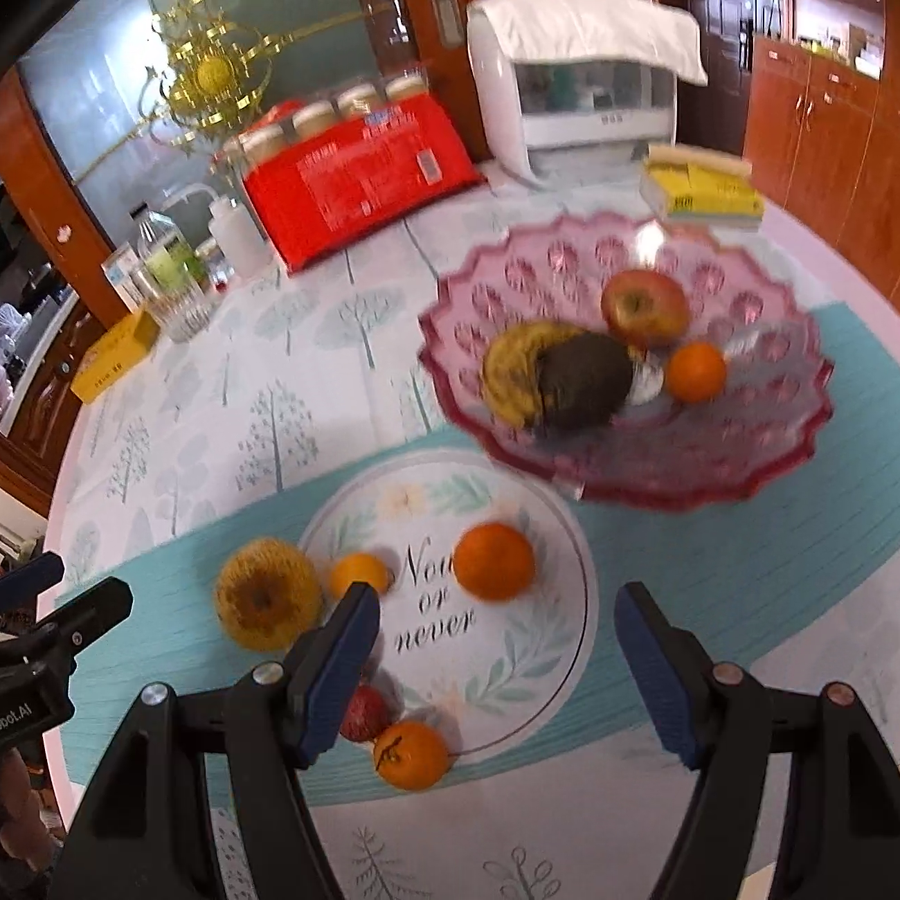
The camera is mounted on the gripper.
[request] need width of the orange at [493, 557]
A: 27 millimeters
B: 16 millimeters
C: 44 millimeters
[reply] C
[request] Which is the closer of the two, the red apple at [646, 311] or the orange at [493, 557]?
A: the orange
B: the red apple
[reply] A
